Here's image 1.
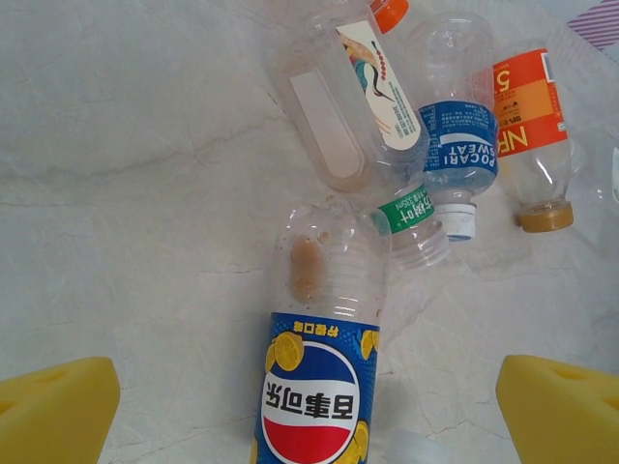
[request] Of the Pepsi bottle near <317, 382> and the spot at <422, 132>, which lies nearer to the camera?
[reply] Pepsi bottle near <317, 382>
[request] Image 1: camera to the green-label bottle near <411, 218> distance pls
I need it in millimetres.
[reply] 228
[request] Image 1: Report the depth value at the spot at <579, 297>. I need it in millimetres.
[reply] 386
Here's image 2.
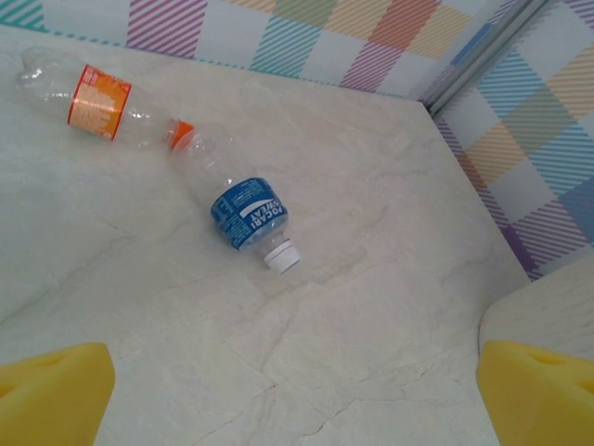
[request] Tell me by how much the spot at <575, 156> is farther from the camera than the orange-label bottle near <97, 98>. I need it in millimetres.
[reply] 253
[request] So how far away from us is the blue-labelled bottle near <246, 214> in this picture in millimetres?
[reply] 332
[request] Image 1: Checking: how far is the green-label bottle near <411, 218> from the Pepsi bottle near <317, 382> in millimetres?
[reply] 112
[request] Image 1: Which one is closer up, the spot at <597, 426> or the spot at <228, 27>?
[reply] spot at <597, 426>
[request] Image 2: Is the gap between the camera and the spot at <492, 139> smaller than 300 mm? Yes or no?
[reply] No.
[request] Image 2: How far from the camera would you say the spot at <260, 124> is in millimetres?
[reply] 485
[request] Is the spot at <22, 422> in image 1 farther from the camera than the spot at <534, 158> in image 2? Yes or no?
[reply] No.
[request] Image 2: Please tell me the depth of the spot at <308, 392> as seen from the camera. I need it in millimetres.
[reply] 325
